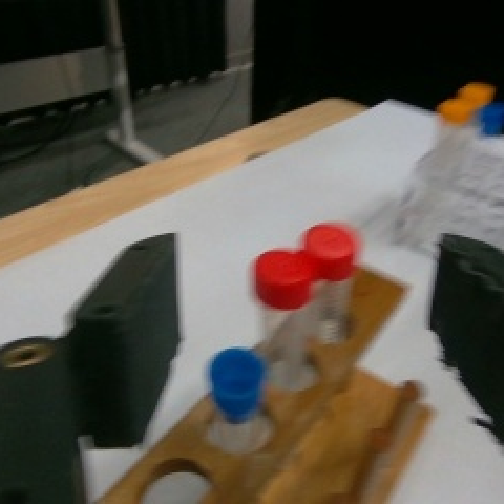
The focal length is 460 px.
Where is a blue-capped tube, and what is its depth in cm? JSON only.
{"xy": [238, 383], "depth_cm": 12.4}
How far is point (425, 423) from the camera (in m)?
0.237
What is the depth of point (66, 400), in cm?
6.2
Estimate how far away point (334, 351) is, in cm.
18.1
